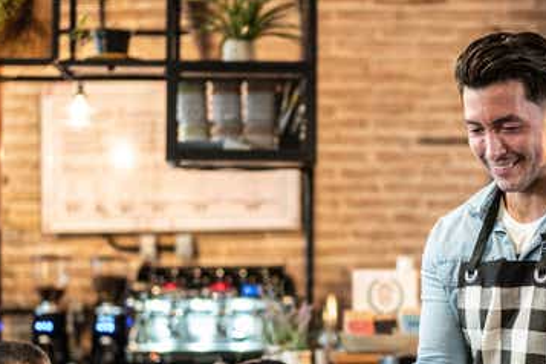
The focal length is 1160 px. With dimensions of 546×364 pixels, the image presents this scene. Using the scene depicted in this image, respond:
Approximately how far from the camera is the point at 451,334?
229cm

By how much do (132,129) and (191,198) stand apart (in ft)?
1.83

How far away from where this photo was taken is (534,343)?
2.13 m

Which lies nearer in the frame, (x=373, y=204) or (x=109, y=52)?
(x=109, y=52)

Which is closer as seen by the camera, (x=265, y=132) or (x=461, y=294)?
(x=461, y=294)

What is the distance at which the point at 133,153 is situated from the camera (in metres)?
7.20

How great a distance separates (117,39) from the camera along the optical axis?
17.0 feet

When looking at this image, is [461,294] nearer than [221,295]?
Yes

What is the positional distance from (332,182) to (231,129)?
1698 mm

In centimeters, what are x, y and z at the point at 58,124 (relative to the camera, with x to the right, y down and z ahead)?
(-130, -35, 725)

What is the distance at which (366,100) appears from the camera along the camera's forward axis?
7.13 metres

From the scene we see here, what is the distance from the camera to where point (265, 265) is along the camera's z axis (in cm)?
709

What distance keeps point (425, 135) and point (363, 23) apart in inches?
30.8

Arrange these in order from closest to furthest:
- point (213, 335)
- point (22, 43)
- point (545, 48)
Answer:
point (545, 48) → point (22, 43) → point (213, 335)

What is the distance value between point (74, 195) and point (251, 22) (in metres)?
2.04

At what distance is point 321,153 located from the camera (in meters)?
7.11

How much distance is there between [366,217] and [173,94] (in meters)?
2.02

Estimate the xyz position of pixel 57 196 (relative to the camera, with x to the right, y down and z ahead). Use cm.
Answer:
(-131, 9, 720)

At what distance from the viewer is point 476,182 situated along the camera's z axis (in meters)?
7.06

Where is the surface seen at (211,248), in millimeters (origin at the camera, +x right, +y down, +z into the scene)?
(-375, 410, 7172)

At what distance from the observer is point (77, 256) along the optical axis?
723 centimetres

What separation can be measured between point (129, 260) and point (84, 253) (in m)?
0.28

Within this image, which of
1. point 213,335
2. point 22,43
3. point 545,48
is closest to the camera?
point 545,48
